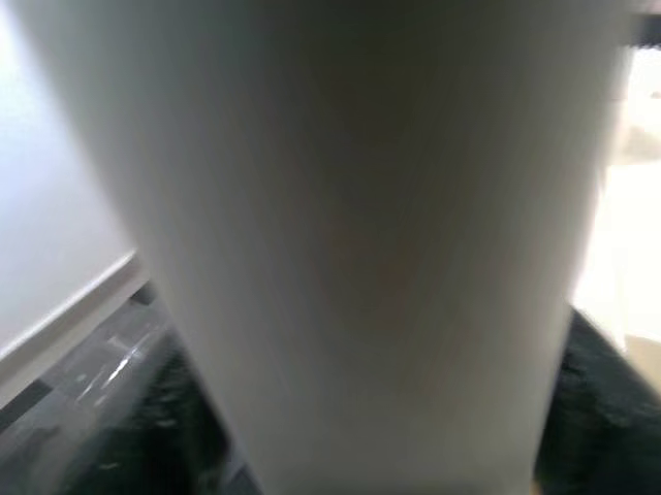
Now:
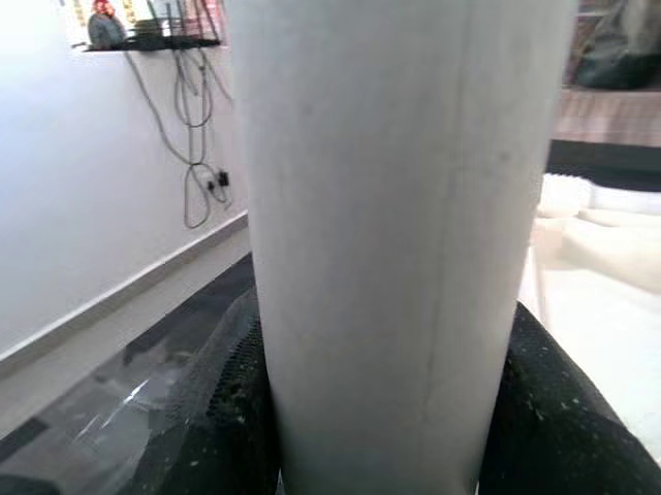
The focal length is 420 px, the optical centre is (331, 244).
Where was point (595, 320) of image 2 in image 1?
out of view
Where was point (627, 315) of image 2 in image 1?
out of view
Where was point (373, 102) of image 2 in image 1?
out of view
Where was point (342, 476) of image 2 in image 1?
out of view
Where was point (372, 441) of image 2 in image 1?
out of view
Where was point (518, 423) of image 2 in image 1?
on the gripper
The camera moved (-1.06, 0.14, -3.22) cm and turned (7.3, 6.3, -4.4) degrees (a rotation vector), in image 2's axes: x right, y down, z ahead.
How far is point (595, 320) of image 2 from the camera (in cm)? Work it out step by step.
Same point in image 1: out of view, so can't triangulate
Depth by eye ~ 17.3 cm
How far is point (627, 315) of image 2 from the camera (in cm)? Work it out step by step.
Same point in image 1: out of view, so can't triangulate
Depth by eye ~ 17.4 cm
